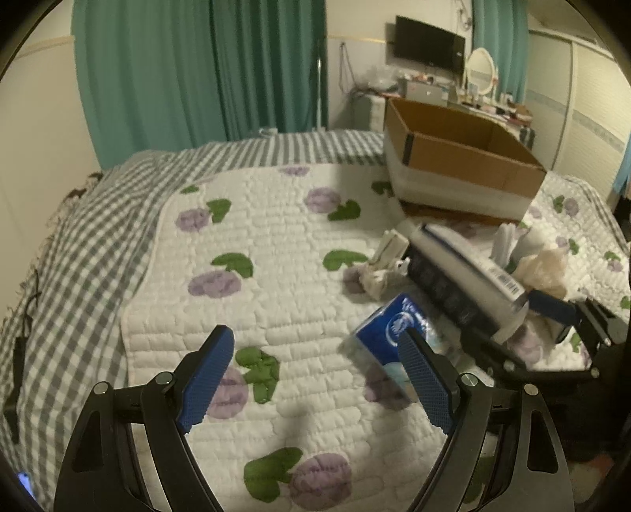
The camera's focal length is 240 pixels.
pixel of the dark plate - not found
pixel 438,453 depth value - 116 millimetres
